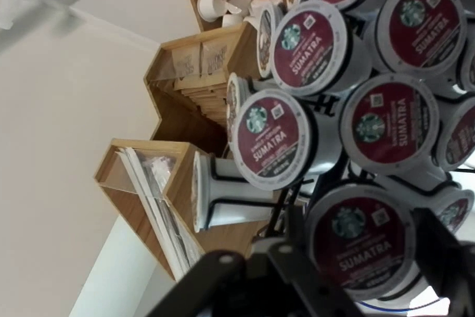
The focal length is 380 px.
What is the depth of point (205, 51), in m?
0.425
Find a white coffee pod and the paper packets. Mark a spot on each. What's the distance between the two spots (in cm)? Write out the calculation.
White coffee pod: at (363, 244), depth ≈ 15.3 cm
Paper packets: at (214, 58), depth ≈ 41.4 cm
Difference in the image plane ≈ 19.8 cm
Depth difference = 41.4 − 15.3 = 26.1 cm
Total distance = √(difference in the image plane² + depth difference²) = √(19.8² + 26.1²) = 32.8 cm
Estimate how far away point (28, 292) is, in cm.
49.6
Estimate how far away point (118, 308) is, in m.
0.658
